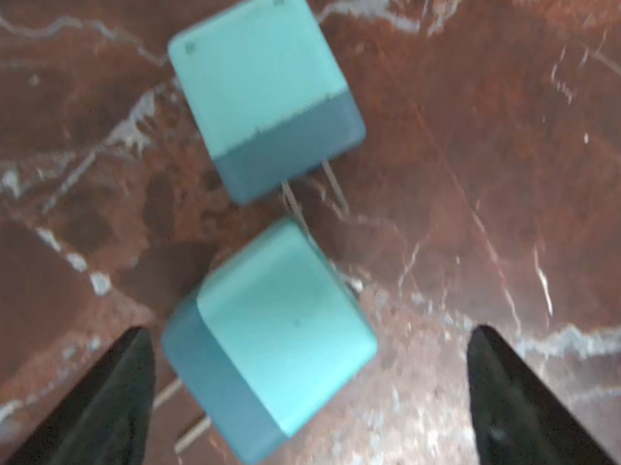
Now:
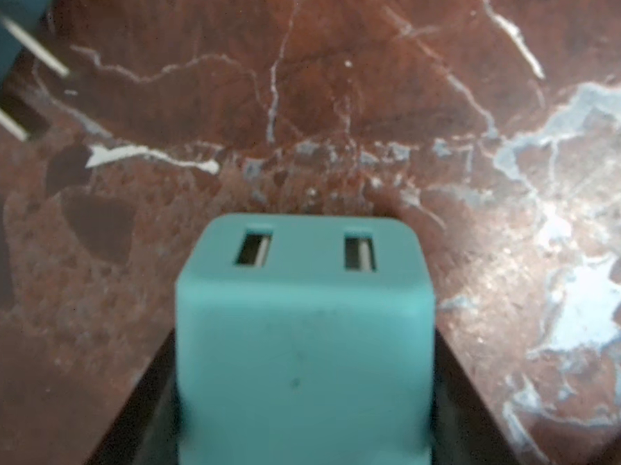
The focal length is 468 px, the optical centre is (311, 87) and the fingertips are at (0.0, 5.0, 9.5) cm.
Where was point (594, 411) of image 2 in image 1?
out of view
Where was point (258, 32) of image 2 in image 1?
[418, 223]
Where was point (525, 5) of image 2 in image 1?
[554, 271]
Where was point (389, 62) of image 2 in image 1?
[479, 270]
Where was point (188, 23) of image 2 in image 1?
[384, 199]
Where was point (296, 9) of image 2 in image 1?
[443, 220]
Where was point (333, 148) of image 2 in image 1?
[432, 305]
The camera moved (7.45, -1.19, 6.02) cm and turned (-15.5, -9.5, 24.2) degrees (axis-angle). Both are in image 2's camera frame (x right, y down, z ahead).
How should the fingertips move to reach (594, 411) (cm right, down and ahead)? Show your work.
In image 1: out of view, so can't triangulate
Estimated depth ≈ 9.8 cm
Right of the camera ≈ 5.9 cm
Down from the camera ≈ 6.4 cm
Offset = (right, down, depth) − fingertips = (5.9, 6.4, 9.8) − (0.0, 5.0, 9.5) = (5.9, 1.4, 0.3) cm
If I closed now, would that point be between the fingertips? no
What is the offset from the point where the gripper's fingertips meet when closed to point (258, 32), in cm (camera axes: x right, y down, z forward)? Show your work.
In image 1: (418, 223)
Lens distortion: small
Without the rotation = (418, 223) rotated by (15.5, 9.5, -24.2) degrees = (520, 27)
Parallax in x = 520 − 258 = 262 px
Pixels from centre = 520 − 311 = 209 px
Depth = (focal length × move right − pixels from centre × move ahead) ÷ parallax = (468 × 7.45 − 209 × 6.02) ÷ 262 = (3486.6 − 1258.18) ÷ 262 = 2228.42 ÷ 262 = 8.5 cm
Right of the camera = (x − centre x) × depth ÷ focal length = (258 − 311) × 8.5 ÷ 468 = -1.0 cm
Down from the camera = (y − centre y) × depth ÷ focal length = (32 − 87) × 8.5 ÷ 468 = -1.0 cm
Offset = (right, down, depth) − fingertips = (-1.0, -1.0, 8.5) − (0.0, 5.0, 9.5) = (-1.0, -6.0, -1.0) cm
If I closed now, would that point be between the fingertips? no
